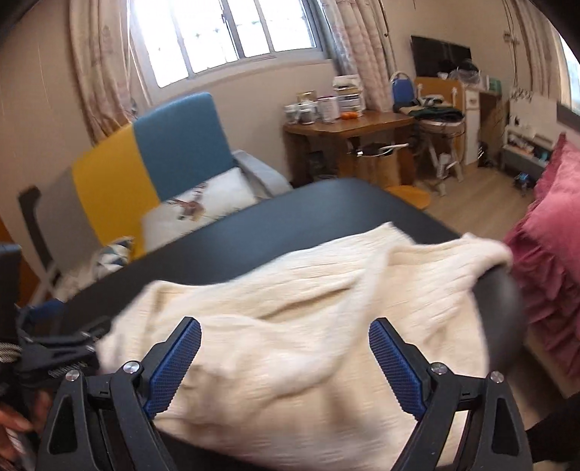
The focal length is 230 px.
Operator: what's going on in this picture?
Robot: a gripper is held over a rumpled cream cloth on a dark surface in a lived-in room with a window and a wooden desk at the back.
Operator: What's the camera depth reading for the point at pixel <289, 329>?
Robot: 21.7 centimetres or so.
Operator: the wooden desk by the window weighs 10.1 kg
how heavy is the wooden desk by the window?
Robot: 10.1 kg
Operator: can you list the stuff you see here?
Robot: there's a cream cloth, a dark padded surface, some cushions, a striped backrest, a wooden desk, curtains, a window, a pink cover and black gripper fingers.
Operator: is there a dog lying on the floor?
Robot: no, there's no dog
